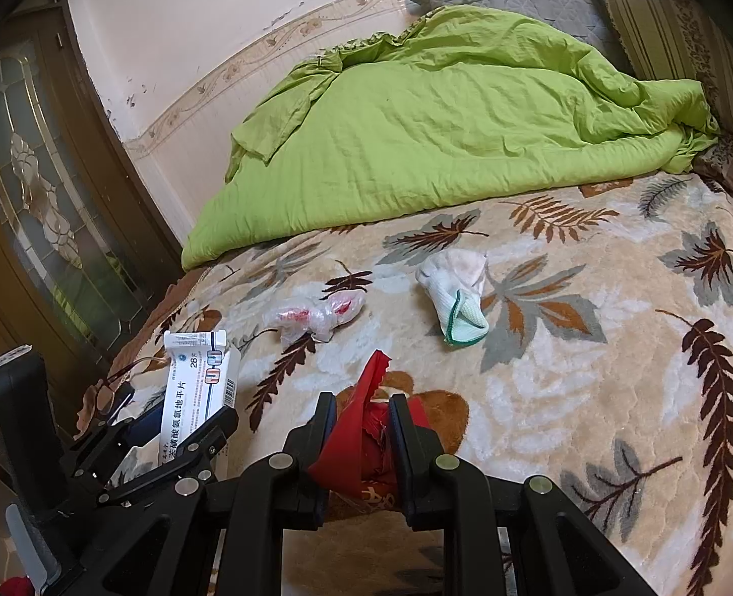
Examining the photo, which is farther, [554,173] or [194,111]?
[194,111]

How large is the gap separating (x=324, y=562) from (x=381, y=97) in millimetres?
706

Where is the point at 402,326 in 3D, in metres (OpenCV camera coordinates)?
(0.034, 0.027, 0.293)

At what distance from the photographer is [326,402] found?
0.360ft

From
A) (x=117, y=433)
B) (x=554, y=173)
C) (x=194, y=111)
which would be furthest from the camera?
(x=194, y=111)

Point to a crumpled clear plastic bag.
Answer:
(314, 319)

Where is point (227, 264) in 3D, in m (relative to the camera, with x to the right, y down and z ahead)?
(-0.307, -0.078, 0.638)

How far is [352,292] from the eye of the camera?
0.318 metres

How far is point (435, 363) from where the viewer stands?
241mm

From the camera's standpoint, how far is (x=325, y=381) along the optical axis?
26.4 cm

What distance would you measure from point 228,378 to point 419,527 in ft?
0.577

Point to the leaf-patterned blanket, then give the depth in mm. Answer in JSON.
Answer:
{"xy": [592, 377], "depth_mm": 168}

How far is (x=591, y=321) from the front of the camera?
0.675 ft

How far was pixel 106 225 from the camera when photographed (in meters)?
0.766

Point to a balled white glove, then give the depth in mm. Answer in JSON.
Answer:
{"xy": [453, 291], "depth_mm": 247}

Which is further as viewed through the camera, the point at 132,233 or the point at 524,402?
the point at 132,233

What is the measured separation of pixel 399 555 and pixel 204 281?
656 millimetres

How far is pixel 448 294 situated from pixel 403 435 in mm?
172

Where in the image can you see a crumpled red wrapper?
(365, 445)

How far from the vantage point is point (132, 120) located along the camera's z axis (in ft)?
2.721

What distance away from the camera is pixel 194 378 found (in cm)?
19.4
